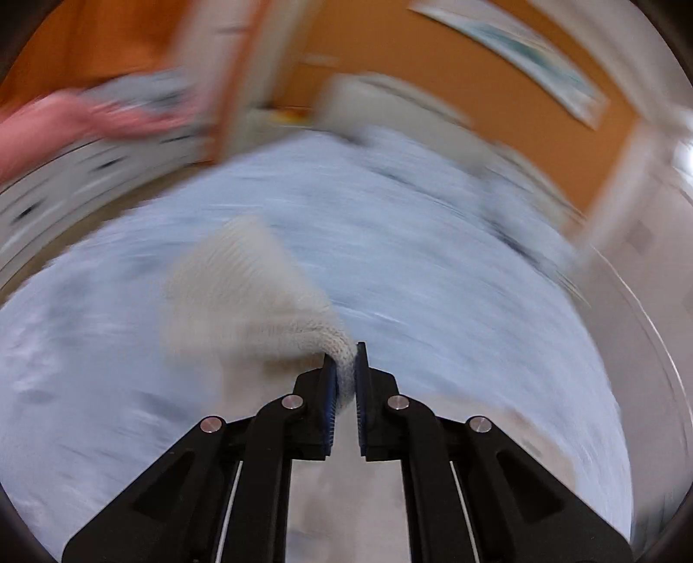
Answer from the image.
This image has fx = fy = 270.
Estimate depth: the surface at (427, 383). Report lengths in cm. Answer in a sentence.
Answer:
From the viewpoint of this photo, the surface at (427, 383) is 39 centimetres away.
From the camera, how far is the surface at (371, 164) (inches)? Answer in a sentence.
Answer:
The estimated depth of the surface at (371, 164) from the camera is 45 inches.
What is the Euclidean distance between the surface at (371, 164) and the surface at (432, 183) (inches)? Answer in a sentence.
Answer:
The estimated distance from the surface at (432, 183) to the surface at (371, 164) is 12 inches.
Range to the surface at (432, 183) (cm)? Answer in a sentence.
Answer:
The surface at (432, 183) lies at roughly 116 centimetres from the camera.
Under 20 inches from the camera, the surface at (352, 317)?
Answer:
Yes.
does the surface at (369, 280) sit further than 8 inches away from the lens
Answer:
Yes.
